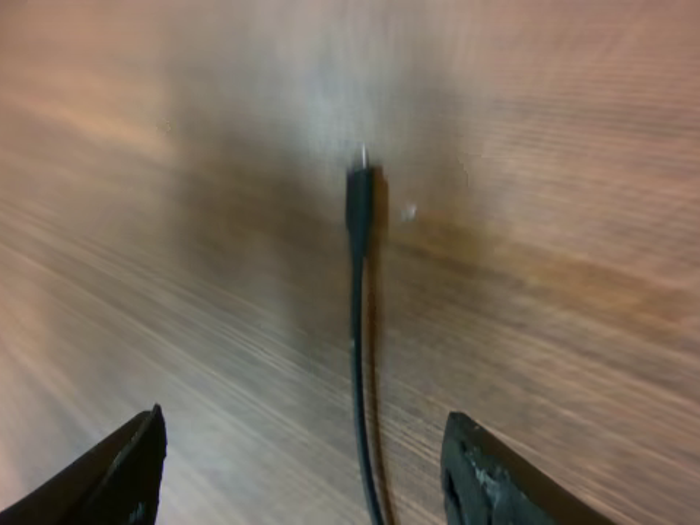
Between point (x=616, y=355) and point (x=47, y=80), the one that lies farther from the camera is point (x=47, y=80).
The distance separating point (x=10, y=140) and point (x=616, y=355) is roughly 407 mm.
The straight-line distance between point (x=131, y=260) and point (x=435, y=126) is 170 mm.
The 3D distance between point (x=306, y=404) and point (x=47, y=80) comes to 317 mm.
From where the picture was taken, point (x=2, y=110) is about 355 mm away.
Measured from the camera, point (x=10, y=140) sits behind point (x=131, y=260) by 93 mm.
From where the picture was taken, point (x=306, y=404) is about 181 mm away.
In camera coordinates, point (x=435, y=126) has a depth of 179 mm.
